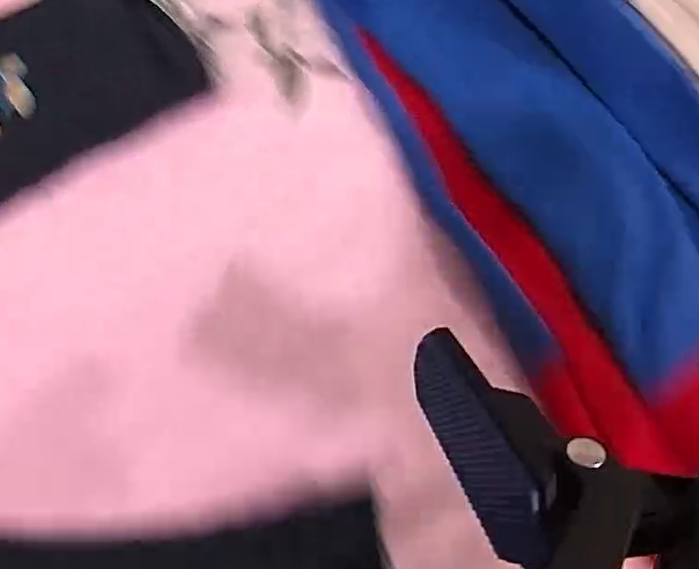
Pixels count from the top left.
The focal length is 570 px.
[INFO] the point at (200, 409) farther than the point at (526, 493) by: 13.3 cm
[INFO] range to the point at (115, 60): 25.4 cm
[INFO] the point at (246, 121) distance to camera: 25.9 cm
